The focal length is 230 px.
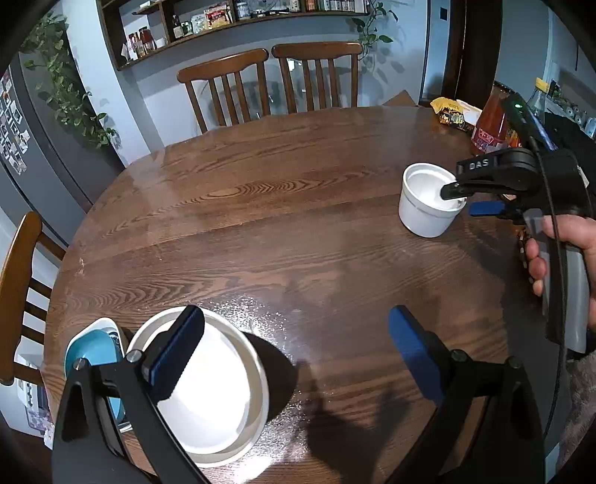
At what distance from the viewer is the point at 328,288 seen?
0.784ft

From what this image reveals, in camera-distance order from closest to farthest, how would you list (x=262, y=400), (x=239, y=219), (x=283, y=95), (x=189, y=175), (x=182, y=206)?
1. (x=262, y=400)
2. (x=239, y=219)
3. (x=182, y=206)
4. (x=189, y=175)
5. (x=283, y=95)

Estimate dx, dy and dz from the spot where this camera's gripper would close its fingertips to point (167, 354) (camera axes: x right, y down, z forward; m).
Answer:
(-0.052, 0.009, -0.059)

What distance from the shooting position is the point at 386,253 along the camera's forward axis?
256mm

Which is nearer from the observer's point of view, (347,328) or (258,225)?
(347,328)

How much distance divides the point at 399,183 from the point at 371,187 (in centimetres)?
5.0

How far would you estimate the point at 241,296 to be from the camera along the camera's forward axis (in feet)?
0.791

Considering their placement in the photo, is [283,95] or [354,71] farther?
[283,95]

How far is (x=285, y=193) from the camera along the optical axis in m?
0.327

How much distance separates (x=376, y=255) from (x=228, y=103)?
1.057m

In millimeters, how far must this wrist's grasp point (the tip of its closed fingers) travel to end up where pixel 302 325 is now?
99

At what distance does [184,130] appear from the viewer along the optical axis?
1160 mm

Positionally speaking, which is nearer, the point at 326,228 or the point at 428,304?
the point at 428,304

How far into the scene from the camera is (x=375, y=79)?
107.8 centimetres

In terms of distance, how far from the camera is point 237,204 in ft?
1.060

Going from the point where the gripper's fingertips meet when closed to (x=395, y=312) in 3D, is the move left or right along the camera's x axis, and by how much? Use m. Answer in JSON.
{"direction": "right", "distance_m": 0.049}

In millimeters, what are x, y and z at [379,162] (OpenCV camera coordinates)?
(136, -138, 355)

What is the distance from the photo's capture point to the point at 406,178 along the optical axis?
0.798 feet

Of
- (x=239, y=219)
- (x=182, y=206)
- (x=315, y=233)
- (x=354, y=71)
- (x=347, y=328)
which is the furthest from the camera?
(x=354, y=71)

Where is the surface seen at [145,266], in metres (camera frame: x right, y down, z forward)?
(-0.222, 0.033, 0.275)

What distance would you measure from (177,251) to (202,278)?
6.5cm

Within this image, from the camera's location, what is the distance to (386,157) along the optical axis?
0.362 metres

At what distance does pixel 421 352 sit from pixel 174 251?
1.012 ft

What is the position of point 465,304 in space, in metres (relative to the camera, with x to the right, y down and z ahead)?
(0.191, 0.070, 0.207)

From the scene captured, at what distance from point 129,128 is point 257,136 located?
3.479 ft

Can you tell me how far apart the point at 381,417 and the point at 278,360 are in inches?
4.58

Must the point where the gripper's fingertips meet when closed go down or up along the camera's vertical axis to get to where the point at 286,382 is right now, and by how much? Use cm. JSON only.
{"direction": "down", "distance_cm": 9.6}
